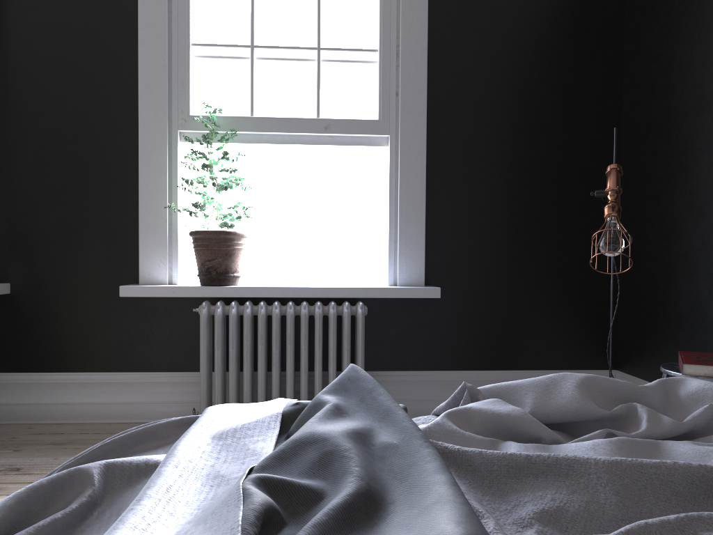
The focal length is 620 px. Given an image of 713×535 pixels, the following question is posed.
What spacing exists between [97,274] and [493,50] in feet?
9.96

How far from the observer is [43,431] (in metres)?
3.84

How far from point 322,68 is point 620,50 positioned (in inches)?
81.4

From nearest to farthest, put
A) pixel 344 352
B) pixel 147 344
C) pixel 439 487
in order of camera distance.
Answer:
1. pixel 439 487
2. pixel 344 352
3. pixel 147 344

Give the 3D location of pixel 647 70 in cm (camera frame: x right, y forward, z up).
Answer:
(186, 396, 134)

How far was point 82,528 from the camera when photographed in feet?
3.39

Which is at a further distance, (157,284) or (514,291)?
(514,291)

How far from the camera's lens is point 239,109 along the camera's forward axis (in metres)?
4.00

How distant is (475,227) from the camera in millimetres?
4220

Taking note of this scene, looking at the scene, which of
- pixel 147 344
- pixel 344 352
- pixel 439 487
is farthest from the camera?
pixel 147 344

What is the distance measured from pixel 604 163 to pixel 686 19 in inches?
40.1

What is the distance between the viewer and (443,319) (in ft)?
13.9

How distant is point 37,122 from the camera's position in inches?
157

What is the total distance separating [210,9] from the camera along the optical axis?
13.0 feet

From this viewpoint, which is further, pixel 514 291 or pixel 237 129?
pixel 514 291

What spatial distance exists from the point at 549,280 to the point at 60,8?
12.1ft

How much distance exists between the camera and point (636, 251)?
4069 millimetres

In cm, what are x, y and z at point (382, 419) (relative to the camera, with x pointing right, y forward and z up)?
(5, 128, -29)

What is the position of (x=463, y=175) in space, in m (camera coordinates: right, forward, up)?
(0.73, 4.20, 0.71)

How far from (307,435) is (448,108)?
3445 mm

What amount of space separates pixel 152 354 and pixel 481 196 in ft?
8.04

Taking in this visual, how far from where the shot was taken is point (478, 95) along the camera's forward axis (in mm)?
4192

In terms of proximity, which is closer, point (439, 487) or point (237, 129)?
point (439, 487)
